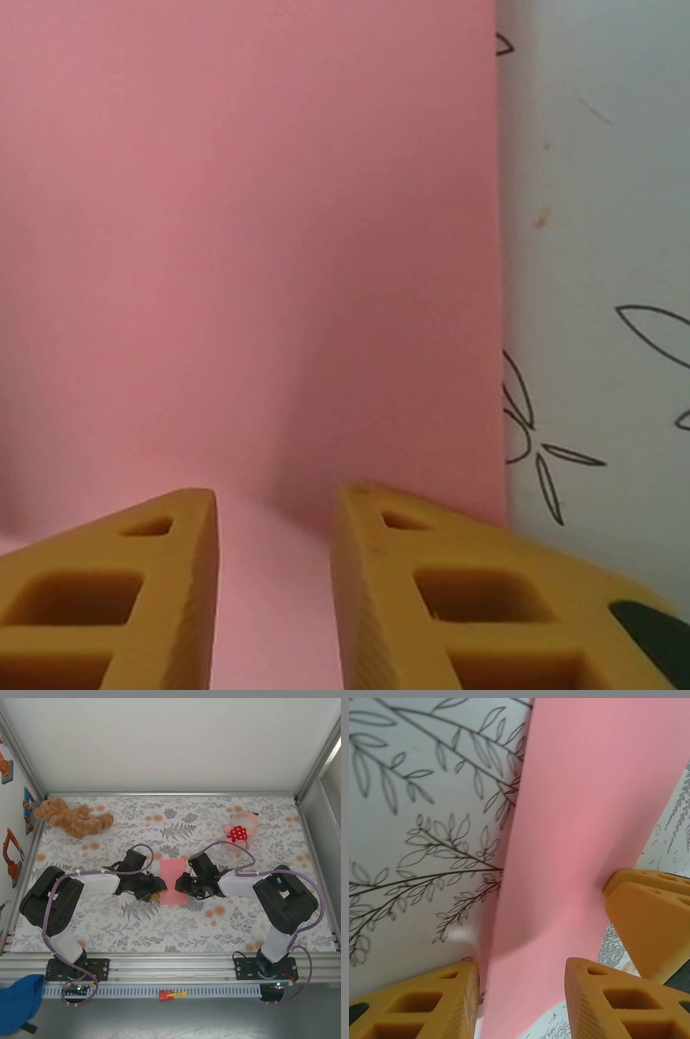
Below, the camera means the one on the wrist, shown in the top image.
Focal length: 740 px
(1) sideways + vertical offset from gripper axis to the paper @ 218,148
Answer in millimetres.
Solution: left by 8 mm; up by 42 mm
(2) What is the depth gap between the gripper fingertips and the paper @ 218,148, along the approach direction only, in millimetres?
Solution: 23 mm
